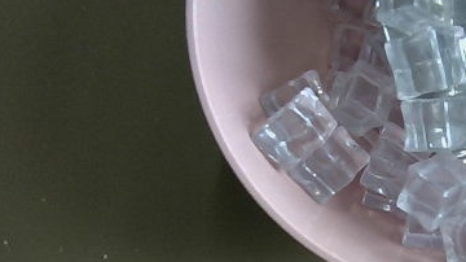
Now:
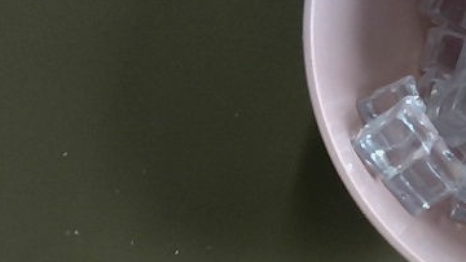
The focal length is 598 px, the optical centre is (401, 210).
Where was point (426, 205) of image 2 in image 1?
[333, 194]
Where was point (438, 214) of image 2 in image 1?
[349, 203]
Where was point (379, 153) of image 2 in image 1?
[282, 145]
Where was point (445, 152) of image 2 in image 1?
[348, 141]
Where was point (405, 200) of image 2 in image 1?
[312, 190]
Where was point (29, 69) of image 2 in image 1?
out of view
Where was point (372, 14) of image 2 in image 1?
[270, 13]
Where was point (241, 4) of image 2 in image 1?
[155, 11]
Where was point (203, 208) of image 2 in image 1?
[129, 211]
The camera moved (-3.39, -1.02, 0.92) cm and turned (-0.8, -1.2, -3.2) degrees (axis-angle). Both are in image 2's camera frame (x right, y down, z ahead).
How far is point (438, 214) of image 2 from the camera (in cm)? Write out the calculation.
In image 1: (349, 203)
Lens distortion: small
Corrected for the turn = (349, 203) rotated by (0.8, 1.2, 3.2) degrees = (362, 192)
Disparity in x = 362 − 438 = -76 px
Pixels from centre = 362 − 401 = -39 px
Depth = (focal length × move right − pixels from centre × move ahead) ÷ disparity = (598 × (-3.39) − (-39) × 0.92) ÷ (-76) = (-2027.22 − (-35.88)) ÷ (-76) = -1991.34 ÷ (-76) = 26.2 cm
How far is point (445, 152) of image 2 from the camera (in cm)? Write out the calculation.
In image 1: (348, 141)
Lens distortion: small
Corrected for the turn = (348, 141) rotated by (0.8, 1.2, 3.2) degrees = (365, 130)
Disparity in x = 365 − 445 = -80 px
Pixels from centre = 365 − 401 = -36 px
Depth = (focal length × move right − pixels from centre × move ahead) ÷ disparity = (598 × (-3.39) − (-36) × 0.92) ÷ (-80) = (-2027.22 − (-33.12)) ÷ (-80) = -1994.1 ÷ (-80) = 24.9 cm
